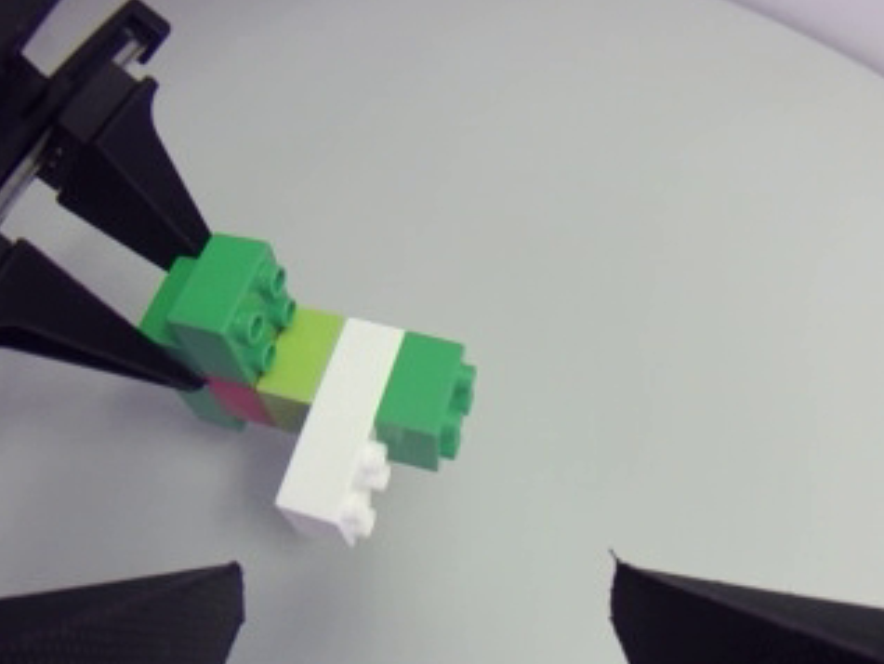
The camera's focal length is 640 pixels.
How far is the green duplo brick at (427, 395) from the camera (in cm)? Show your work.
Actual size: about 3.8 cm
Endpoints: (409, 462), (443, 341)
Apparent size = sqrt((443 - 409)^2 + (462 - 341)^2) = 126 px
Depth = focal length * actual size / apparent size = 640 * 3.8 / 126 = 19.3 cm
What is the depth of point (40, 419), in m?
0.286
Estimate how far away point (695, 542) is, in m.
0.243
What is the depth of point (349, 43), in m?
0.456
